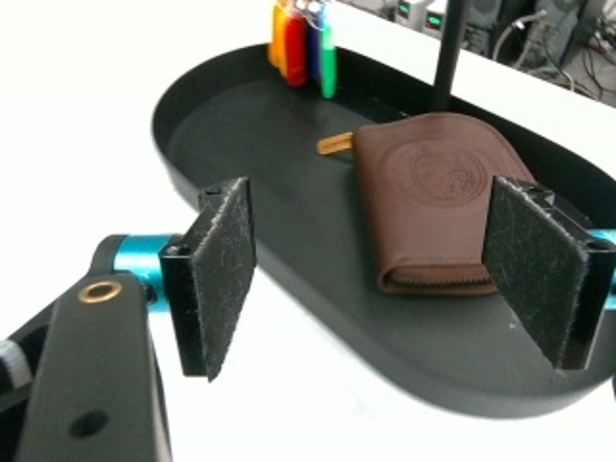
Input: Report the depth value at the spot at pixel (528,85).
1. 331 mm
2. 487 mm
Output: 1
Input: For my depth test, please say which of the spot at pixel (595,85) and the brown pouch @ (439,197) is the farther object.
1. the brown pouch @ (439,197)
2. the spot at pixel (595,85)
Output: 2
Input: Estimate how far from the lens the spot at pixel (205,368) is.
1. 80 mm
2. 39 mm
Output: 1
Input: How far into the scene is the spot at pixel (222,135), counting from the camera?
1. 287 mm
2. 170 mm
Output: 1
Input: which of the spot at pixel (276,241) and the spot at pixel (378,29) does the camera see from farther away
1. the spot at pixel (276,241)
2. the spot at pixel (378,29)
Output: 2
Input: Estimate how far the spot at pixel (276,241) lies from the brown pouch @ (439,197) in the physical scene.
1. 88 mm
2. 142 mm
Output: 1
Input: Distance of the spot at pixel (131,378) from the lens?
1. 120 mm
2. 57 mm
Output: 2
